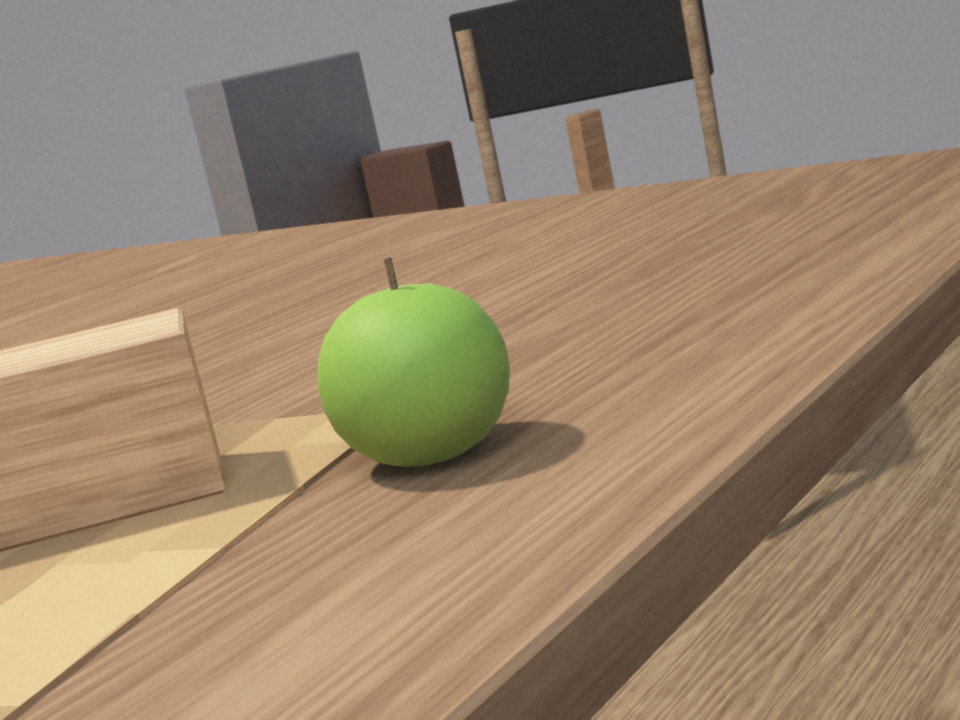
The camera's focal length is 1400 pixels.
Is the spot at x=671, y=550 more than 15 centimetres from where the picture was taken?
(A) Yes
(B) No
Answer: A
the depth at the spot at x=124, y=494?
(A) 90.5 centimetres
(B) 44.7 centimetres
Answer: B
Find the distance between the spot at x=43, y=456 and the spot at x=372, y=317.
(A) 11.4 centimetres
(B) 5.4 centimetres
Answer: A
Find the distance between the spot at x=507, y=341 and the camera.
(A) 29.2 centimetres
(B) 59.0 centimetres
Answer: B
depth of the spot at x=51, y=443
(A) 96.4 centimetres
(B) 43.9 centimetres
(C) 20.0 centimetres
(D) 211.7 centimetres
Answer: B
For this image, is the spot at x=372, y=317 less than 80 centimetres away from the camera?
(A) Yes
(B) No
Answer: A
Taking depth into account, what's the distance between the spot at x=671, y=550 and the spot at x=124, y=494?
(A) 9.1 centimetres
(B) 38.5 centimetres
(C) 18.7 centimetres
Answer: C
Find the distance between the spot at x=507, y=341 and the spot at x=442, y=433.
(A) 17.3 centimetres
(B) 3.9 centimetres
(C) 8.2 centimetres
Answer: A
